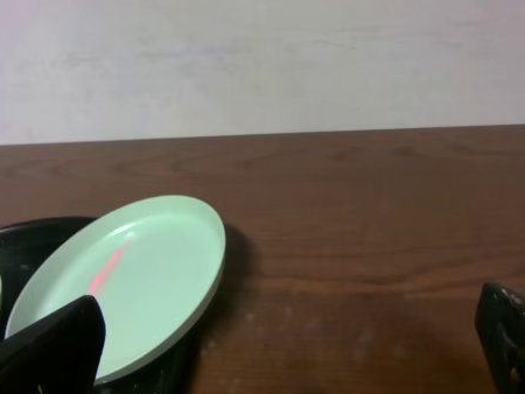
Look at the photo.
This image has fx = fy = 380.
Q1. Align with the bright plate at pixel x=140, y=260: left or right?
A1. left

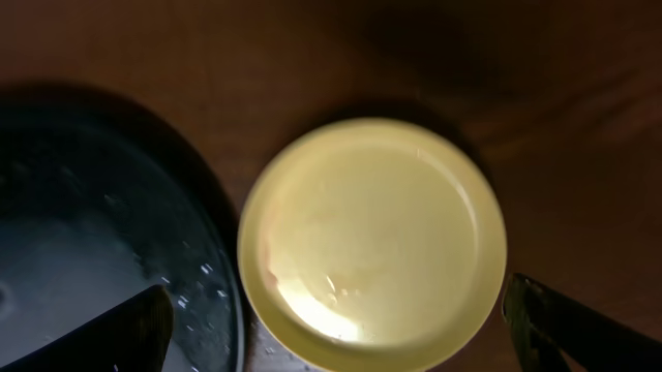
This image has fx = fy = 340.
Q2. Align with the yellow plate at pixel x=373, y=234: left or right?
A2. right

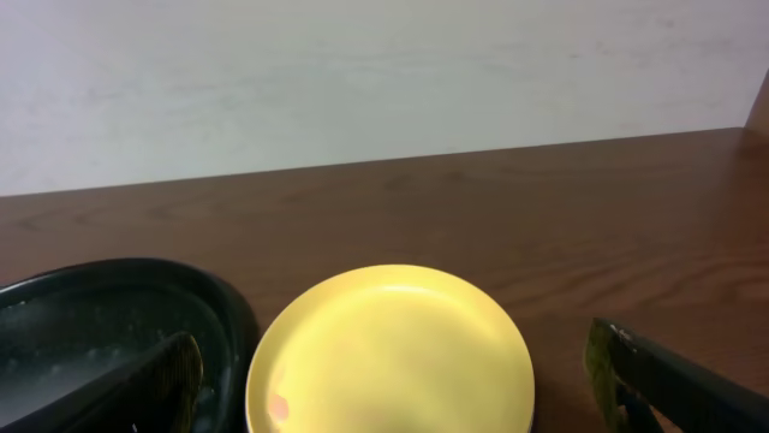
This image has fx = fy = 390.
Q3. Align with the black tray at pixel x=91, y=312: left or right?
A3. left

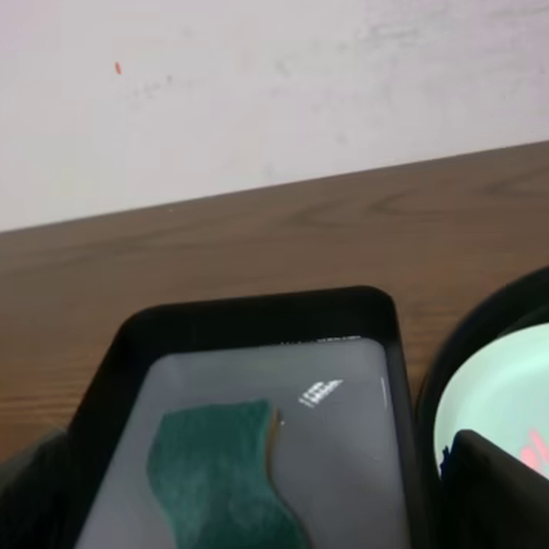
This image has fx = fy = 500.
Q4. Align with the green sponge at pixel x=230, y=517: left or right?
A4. left

